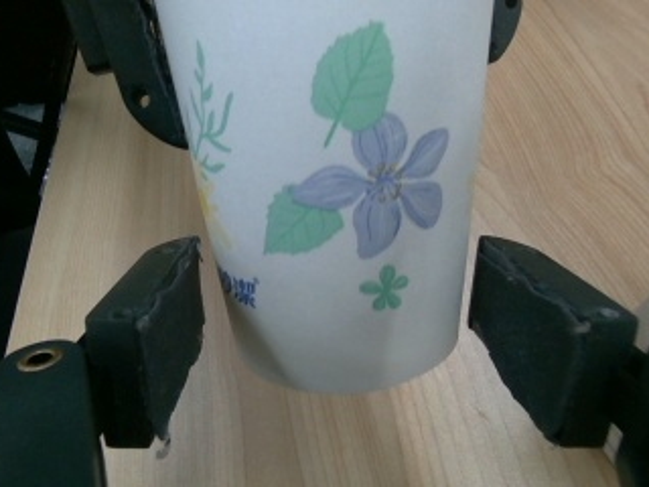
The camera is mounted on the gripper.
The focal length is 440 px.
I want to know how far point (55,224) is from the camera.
25.1 centimeters

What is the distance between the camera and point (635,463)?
6.3 centimeters

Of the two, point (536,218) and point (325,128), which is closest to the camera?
Point (325,128)

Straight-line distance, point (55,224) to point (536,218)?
26.0 centimeters

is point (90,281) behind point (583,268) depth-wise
Yes

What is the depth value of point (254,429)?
17.3 centimeters

